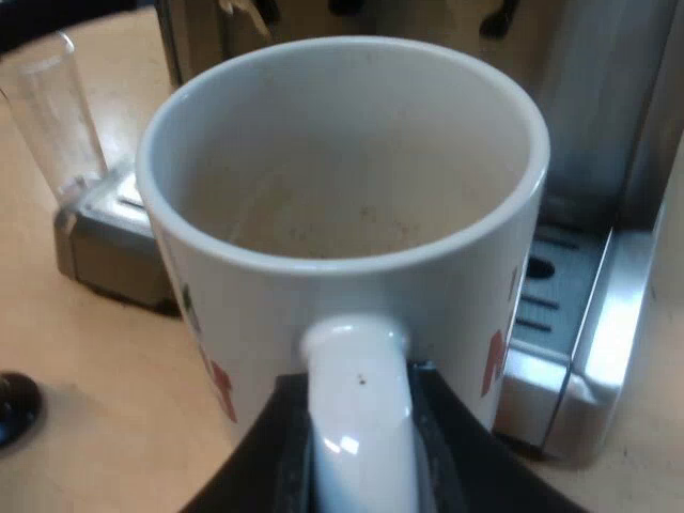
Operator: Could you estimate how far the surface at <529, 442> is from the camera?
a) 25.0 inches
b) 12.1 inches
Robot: b)
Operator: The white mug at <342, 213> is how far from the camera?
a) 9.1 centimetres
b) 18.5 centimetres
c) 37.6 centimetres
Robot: b)
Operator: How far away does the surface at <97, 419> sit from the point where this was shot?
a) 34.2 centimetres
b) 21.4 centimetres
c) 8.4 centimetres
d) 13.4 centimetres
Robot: a)
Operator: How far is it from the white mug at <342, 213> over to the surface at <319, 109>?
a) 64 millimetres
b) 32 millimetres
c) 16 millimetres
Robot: b)
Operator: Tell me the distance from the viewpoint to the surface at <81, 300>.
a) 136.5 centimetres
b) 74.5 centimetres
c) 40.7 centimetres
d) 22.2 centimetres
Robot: c)
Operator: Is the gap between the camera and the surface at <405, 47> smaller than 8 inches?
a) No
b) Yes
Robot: b)
